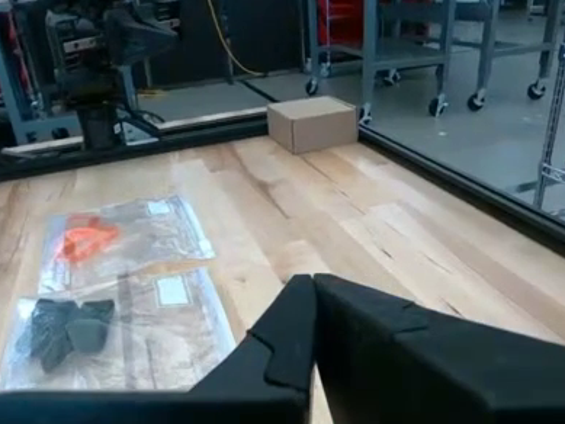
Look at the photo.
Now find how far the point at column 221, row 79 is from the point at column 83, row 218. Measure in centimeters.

about 433.0 centimeters

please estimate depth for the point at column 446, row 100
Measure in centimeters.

about 355.1 centimeters

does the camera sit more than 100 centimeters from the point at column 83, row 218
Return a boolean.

false

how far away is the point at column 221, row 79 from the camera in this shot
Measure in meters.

about 4.628 meters

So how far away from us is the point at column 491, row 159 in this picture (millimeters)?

about 2550 millimeters

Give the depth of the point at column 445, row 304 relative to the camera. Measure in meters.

about 0.351 meters

